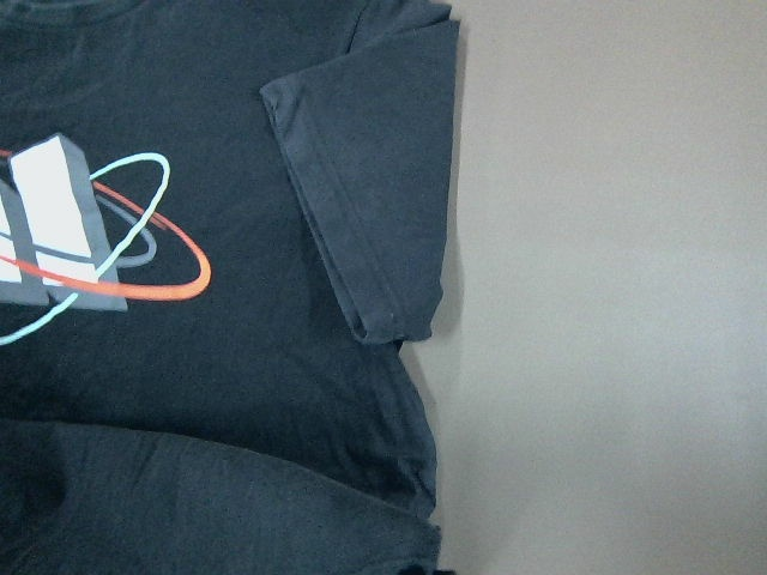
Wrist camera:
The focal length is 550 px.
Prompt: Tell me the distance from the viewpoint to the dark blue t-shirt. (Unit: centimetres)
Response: 35.4 centimeters.

